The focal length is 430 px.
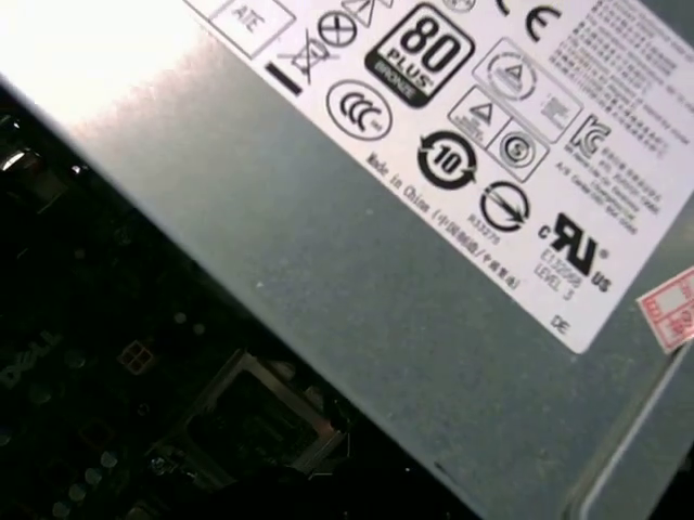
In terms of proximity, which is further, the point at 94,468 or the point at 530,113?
the point at 94,468

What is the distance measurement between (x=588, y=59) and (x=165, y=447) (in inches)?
6.98

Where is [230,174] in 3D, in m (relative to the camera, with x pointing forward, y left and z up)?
(0.044, 0.012, 0.009)

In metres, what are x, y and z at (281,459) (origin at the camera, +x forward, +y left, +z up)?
(0.173, 0.026, -0.079)

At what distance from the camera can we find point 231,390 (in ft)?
0.574

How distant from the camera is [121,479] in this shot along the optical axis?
0.161 metres

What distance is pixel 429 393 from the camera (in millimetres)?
44

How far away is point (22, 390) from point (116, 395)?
0.035 metres

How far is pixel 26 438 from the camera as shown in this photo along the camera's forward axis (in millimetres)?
161

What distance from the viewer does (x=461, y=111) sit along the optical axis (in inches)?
1.93

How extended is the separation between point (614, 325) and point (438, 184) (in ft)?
0.083

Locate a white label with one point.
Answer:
[434,217]

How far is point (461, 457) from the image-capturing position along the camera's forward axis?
0.141 ft

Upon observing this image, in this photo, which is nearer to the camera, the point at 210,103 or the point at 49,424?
the point at 210,103

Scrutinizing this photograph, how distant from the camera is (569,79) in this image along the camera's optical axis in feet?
0.170

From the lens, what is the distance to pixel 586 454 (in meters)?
0.045

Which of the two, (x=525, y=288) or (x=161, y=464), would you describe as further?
(x=161, y=464)
